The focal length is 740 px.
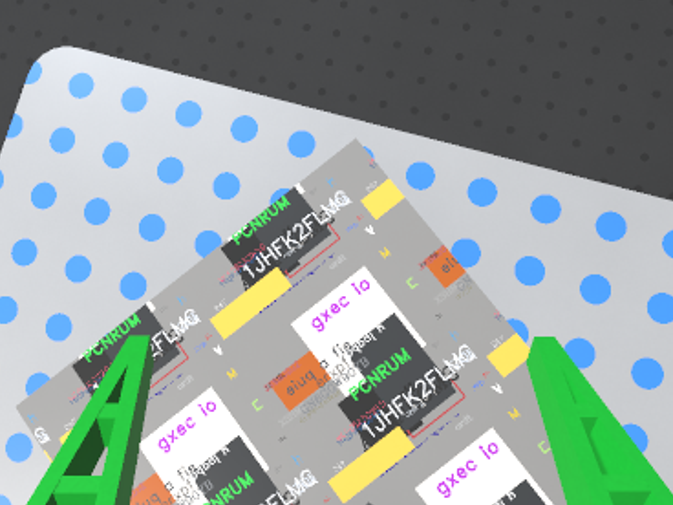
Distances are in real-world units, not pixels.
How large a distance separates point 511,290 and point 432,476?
0.178 feet

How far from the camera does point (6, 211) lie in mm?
222

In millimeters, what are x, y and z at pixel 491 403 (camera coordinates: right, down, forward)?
(40, 39, 196)

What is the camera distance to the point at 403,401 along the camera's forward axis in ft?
0.65

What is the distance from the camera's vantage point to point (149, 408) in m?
0.20

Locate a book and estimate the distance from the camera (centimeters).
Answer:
(335,421), 19.9 centimeters

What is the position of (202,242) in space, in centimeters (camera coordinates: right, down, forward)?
(-4.0, -0.3, 21.7)

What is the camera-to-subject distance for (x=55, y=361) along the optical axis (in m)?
0.22

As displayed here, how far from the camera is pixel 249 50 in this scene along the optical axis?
22.2 cm

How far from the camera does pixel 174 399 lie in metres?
0.20

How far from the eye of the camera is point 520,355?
197 millimetres

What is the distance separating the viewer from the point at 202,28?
0.22m
